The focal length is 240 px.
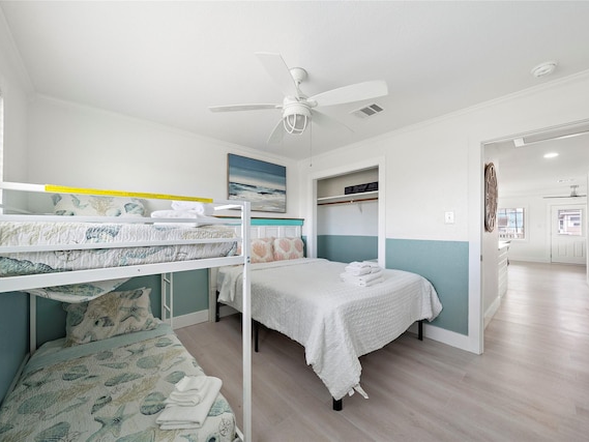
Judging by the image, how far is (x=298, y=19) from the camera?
1.37 meters

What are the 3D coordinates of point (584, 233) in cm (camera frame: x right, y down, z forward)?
(844, 36, 706)

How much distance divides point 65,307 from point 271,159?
115 inches

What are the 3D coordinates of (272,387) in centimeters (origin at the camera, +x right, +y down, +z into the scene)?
(-16, 127, 186)

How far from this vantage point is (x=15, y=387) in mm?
1394

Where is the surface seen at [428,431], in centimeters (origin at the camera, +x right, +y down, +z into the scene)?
(79, 124, 144)

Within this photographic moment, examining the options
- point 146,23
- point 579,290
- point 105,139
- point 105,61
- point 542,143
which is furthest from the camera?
point 579,290

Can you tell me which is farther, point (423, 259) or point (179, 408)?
point (423, 259)

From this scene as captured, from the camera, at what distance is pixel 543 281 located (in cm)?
511

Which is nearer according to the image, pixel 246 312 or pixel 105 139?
pixel 246 312

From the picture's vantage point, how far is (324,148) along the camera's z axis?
3625 millimetres

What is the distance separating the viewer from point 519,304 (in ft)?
12.0

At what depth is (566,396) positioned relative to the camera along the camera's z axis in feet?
5.56

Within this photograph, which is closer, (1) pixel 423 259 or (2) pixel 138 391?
(2) pixel 138 391

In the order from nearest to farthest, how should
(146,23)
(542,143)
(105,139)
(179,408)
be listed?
(179,408)
(146,23)
(105,139)
(542,143)

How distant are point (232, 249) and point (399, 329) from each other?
1622 millimetres

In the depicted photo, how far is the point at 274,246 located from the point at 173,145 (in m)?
1.84

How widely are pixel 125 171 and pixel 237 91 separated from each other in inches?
59.7

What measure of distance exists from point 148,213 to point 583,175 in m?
8.55

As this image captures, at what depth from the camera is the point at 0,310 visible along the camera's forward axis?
1360mm

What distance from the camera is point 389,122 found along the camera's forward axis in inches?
107

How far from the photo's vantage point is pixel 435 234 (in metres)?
2.63

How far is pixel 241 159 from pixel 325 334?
2617 millimetres
